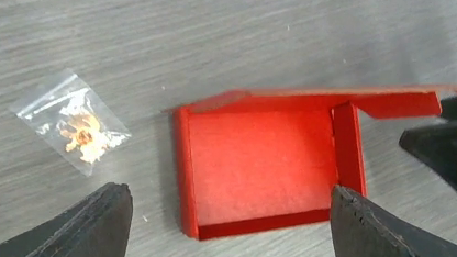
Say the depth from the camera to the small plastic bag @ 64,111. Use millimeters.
It's roughly 260 mm from the lens.
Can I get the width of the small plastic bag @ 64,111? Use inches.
I'd put it at 2.2 in.
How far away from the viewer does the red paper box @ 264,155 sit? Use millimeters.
That's 307 mm.
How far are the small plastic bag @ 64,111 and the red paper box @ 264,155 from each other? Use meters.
It comes to 0.135 m.
